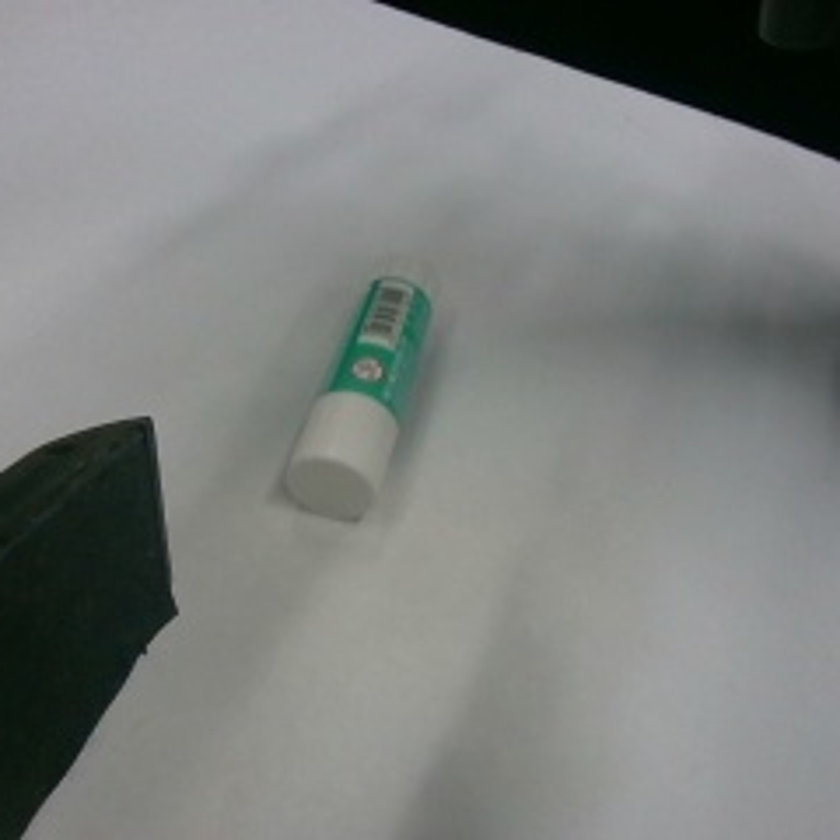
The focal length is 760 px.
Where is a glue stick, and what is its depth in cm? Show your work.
Location: (362, 397)
Endpoints: (328, 385), (404, 410)
Size in pixels = √((404 − 328)² + (410 − 385)²) = 80 px
Real size ≈ 2.3 cm
Distance from the camera = focal length × real size / size in pixels = 760 × 2.3 / 80 = 21.8 cm
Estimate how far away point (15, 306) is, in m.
0.249
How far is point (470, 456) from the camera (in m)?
0.239
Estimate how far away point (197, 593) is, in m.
0.192
